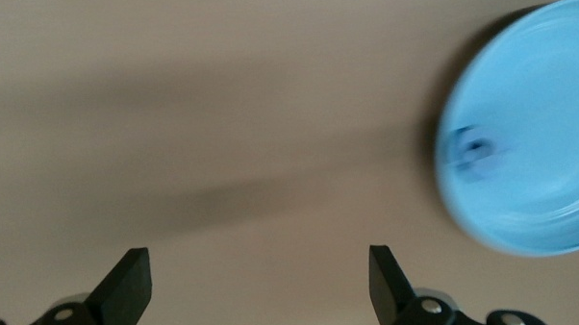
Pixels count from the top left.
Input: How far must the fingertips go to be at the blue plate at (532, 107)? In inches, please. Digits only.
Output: 9.1
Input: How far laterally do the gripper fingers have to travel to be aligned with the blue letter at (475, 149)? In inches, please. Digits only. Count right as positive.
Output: 6.0
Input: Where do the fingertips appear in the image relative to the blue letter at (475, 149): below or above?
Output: below
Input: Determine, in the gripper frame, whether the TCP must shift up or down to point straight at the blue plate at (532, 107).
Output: up
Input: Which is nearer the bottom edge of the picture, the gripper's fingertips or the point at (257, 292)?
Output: the point at (257, 292)
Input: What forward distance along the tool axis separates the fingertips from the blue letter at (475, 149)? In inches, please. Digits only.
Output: 4.3
